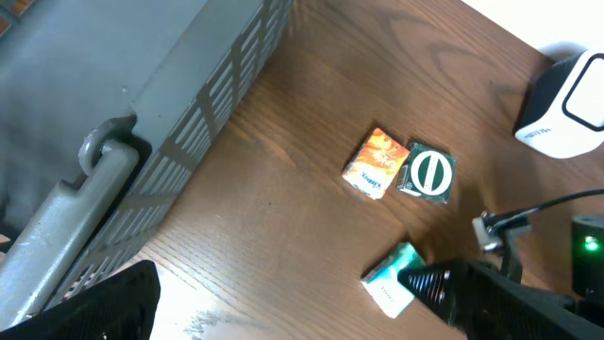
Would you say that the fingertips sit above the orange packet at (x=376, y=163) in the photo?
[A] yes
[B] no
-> B
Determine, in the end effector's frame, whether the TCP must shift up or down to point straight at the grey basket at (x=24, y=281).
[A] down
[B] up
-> A
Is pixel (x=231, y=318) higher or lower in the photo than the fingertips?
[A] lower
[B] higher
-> A
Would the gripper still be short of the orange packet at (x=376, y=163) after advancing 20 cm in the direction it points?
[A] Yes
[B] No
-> A
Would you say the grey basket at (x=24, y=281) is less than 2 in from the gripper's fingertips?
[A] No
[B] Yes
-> A
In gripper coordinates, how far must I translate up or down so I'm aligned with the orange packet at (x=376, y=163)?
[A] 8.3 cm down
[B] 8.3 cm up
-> A
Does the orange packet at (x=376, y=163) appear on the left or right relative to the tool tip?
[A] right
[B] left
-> A
